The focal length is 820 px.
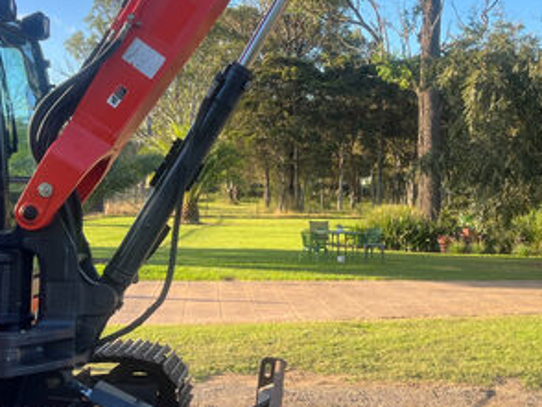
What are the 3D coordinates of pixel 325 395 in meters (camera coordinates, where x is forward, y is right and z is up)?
(7.24, 0.48, -1.68)

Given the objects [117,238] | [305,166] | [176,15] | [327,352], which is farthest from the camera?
[305,166]

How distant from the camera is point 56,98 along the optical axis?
431 centimetres

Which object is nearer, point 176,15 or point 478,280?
point 176,15

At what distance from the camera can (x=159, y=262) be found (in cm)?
1798

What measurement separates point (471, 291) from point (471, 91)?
5.97 m

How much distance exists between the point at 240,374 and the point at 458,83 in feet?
42.3

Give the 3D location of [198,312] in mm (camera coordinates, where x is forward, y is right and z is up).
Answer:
(11626, -1007, -1516)

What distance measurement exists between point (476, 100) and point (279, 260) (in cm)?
576

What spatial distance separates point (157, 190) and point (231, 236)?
2304 centimetres

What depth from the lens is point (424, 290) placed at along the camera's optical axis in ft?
46.5

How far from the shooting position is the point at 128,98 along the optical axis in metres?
4.25

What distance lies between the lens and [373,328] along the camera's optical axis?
411 inches

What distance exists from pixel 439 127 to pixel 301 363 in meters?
16.7

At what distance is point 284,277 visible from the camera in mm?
15717

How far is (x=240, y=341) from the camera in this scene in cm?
944

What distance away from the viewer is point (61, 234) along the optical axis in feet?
14.4

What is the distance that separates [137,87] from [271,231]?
88.9 ft

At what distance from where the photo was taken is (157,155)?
1133 inches

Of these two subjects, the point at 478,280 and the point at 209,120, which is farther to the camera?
the point at 478,280

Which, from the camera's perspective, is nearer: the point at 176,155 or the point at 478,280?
the point at 176,155

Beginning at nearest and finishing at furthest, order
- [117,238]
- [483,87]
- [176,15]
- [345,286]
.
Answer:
[176,15]
[345,286]
[483,87]
[117,238]

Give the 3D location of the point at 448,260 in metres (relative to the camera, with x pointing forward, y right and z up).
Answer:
(19.37, 4.26, -1.36)
